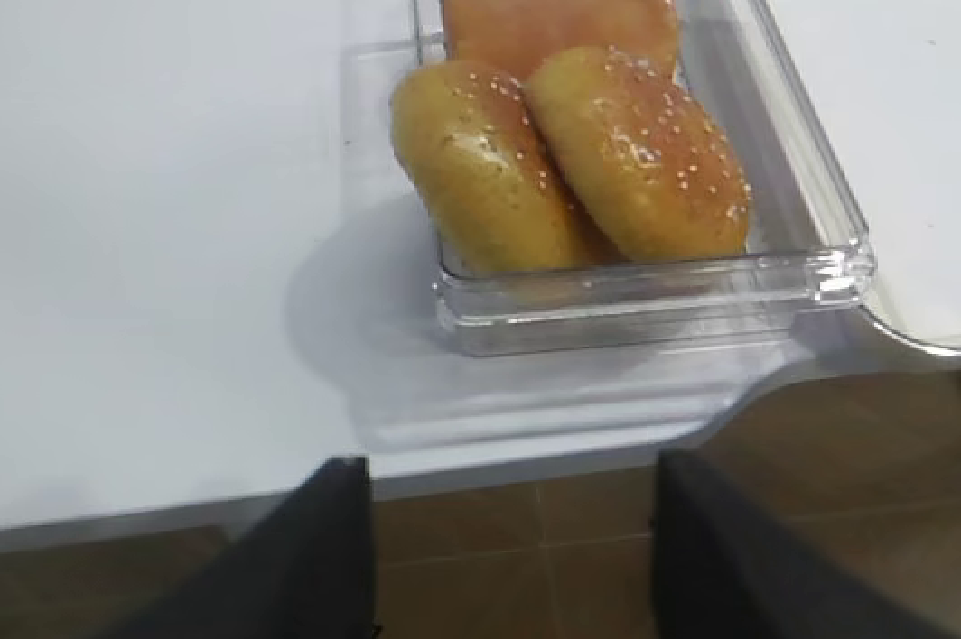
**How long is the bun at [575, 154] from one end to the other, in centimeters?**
7.6

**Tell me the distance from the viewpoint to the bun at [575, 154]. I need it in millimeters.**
256

